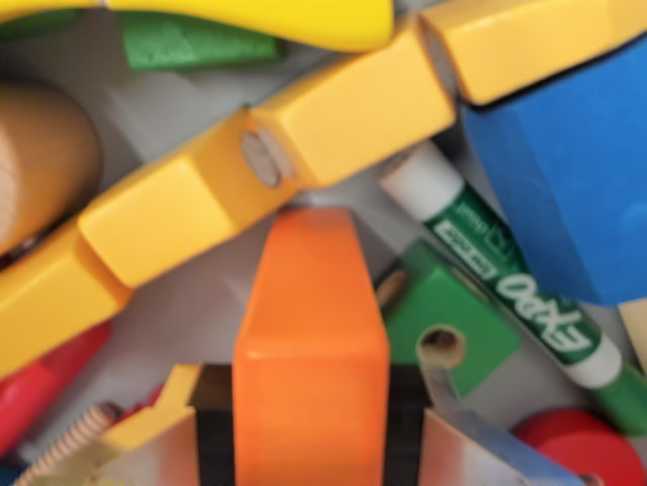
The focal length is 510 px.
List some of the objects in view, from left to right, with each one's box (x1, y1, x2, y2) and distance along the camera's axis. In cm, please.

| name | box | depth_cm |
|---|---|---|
| yellow plastic object | [0, 221, 131, 378] | 11.1 |
| red plastic object | [0, 322, 111, 456] | 15.1 |
| green block | [0, 9, 80, 42] | 13.3 |
| wooden cylinder | [0, 83, 101, 254] | 12.2 |
| yellow plastic object | [80, 109, 296, 288] | 10.8 |
| green block | [117, 11, 283, 70] | 11.1 |
| red plastic object | [117, 385, 164, 422] | 16.7 |
| yellow plastic object | [252, 17, 455, 188] | 10.3 |
| green Expo marker | [380, 142, 647, 435] | 13.7 |
| green block with hole | [382, 240, 520, 396] | 13.4 |
| yellow plastic object | [422, 0, 647, 104] | 10.1 |
| blue block | [462, 37, 647, 306] | 10.8 |
| red plastic object | [514, 409, 646, 486] | 16.3 |

